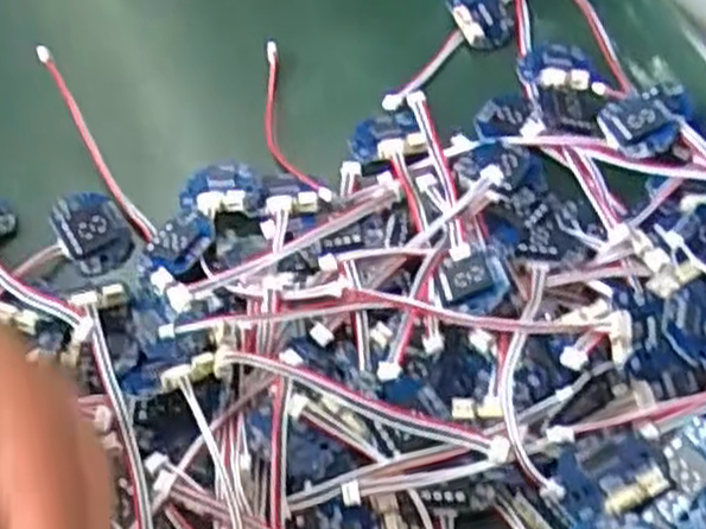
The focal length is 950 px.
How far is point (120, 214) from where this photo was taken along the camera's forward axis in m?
0.340

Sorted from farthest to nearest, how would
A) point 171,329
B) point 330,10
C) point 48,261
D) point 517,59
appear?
point 330,10
point 517,59
point 48,261
point 171,329

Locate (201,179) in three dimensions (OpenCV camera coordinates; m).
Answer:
(-0.055, -0.030, 0.343)

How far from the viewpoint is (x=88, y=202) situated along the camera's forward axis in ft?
1.106

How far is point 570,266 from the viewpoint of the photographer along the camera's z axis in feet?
1.000

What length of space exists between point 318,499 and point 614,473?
0.268ft

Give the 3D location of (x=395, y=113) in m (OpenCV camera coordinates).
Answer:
(0.016, -0.058, 0.364)

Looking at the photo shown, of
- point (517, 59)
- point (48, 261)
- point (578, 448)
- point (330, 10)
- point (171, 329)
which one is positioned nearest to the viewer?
point (578, 448)

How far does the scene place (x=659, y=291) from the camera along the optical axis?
0.292 metres

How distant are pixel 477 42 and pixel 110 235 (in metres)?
0.166

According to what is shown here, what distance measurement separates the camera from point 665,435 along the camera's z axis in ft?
0.857

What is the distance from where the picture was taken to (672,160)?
13.25 inches

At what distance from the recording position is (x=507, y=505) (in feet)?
0.879

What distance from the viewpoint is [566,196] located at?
1.095 ft

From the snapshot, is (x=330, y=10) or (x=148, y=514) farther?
(x=330, y=10)

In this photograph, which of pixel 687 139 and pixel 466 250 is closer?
pixel 466 250

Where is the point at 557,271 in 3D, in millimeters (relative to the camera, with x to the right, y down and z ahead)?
(65, 2, 304)

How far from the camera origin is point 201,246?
0.320 m

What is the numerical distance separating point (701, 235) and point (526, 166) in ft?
0.214

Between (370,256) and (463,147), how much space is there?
66 mm

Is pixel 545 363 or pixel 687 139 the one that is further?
pixel 687 139

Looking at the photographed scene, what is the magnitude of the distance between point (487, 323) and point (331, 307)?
1.97 inches

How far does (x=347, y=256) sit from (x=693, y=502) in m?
0.128
